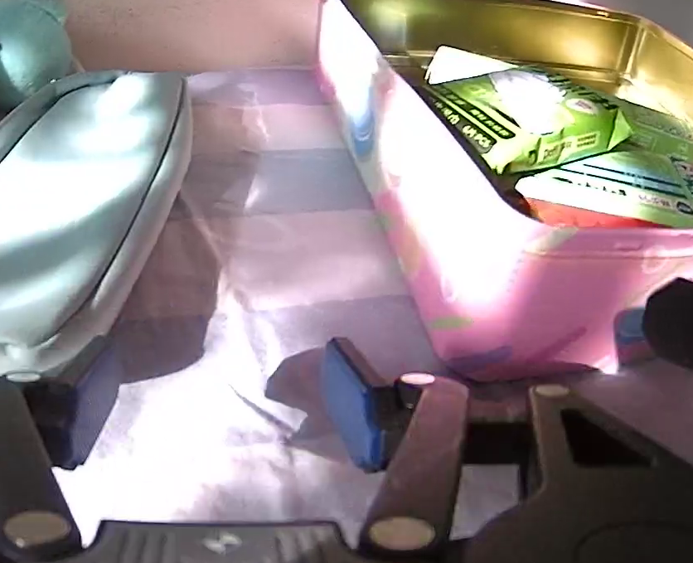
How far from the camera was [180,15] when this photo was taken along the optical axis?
1.278 feet

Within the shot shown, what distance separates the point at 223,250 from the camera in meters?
0.27

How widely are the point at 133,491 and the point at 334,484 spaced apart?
63 millimetres

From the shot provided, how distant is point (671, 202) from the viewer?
303 millimetres

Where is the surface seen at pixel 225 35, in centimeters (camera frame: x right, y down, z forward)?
(-8.3, -17.6, 41.3)

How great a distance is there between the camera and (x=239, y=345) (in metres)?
0.23

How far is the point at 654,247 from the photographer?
0.667ft

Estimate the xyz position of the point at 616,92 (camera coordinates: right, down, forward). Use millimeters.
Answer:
(247, -157, 498)

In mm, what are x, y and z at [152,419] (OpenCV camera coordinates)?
(-63, 48, 198)

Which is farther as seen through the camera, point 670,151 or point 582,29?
point 582,29

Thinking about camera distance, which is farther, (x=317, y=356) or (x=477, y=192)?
(x=317, y=356)

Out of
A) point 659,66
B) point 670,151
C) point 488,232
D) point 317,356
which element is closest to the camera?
point 488,232

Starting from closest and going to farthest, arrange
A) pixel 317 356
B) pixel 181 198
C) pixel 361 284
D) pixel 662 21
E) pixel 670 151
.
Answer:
pixel 317 356 < pixel 361 284 < pixel 181 198 < pixel 670 151 < pixel 662 21

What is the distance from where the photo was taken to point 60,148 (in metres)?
0.28

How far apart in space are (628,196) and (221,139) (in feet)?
0.75

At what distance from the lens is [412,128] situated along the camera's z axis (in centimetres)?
25.3

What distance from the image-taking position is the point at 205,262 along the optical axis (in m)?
0.26

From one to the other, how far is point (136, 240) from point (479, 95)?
0.19 meters

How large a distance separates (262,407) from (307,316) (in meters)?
0.05

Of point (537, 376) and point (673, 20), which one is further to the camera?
point (673, 20)

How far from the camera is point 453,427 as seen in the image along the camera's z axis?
0.289ft

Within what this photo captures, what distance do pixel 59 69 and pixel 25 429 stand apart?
1.020ft

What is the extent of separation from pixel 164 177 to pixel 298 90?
180 millimetres
